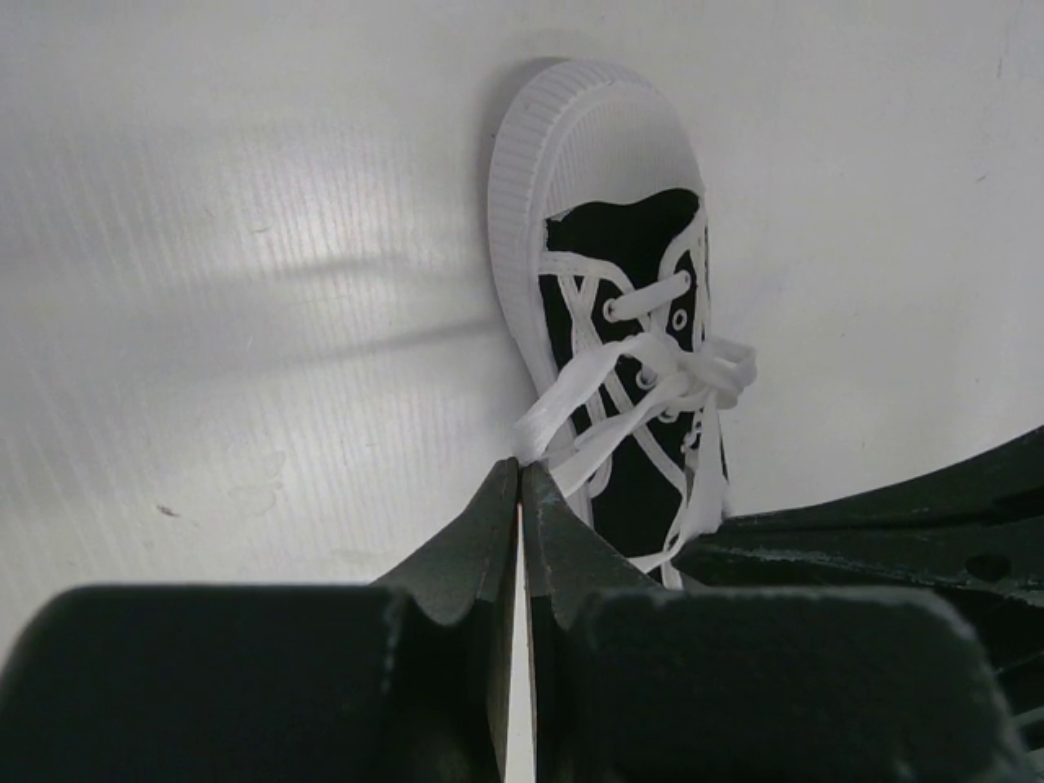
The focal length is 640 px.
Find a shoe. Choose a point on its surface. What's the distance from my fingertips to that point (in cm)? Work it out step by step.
Where the fingertips would meet: at (519, 475), depth ≈ 14.9 cm
Shoe: at (596, 186), depth ≈ 23.3 cm
Forward = object depth - fingertip depth = 23.3 - 14.9 = 8.4 cm
Right of the fingertips ≈ 2.7 cm
Down from the fingertips ≈ -9.5 cm
Total distance = sqrt(forward^2 + right^2 + down^2) = sqrt(8.4^2 + 2.7^2 + (-9.5)^2) = 13.0 cm
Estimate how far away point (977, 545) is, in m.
0.167
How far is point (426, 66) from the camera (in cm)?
22.5
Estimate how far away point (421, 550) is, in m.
0.093
